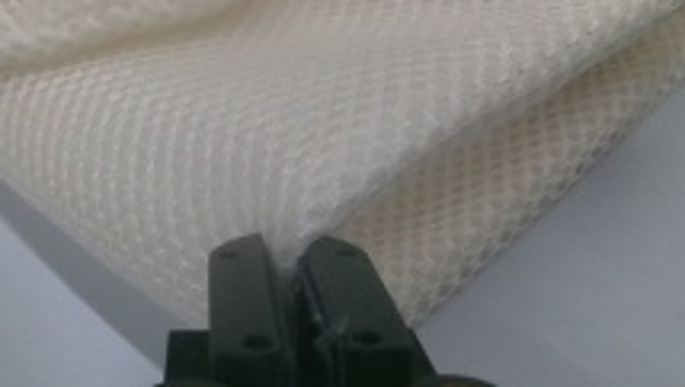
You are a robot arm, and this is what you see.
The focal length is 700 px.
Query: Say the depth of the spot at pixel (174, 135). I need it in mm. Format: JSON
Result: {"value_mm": 140}
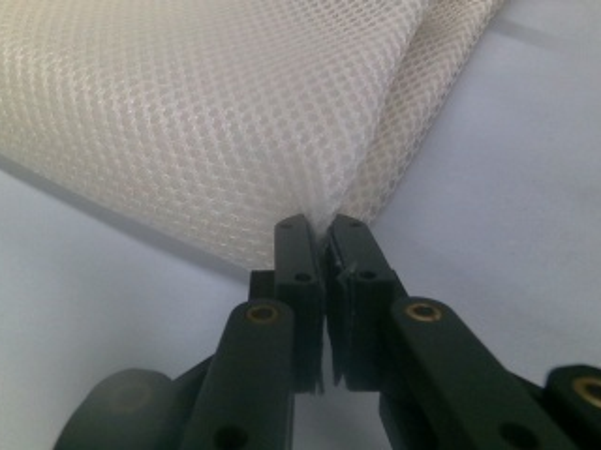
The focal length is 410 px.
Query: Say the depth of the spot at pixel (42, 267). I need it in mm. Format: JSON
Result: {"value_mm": 127}
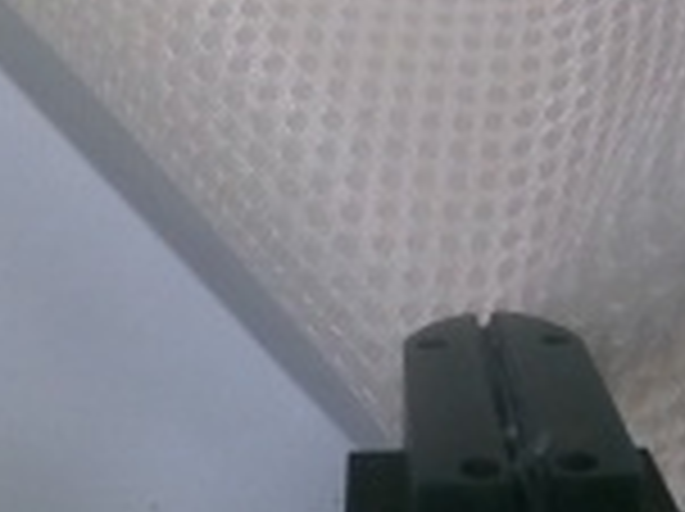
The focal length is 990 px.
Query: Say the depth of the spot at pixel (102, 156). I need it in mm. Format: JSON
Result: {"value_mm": 186}
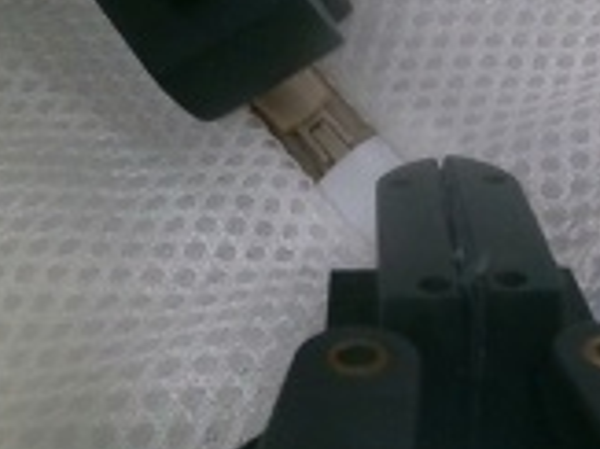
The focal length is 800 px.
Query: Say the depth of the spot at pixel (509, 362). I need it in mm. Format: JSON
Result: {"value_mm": 74}
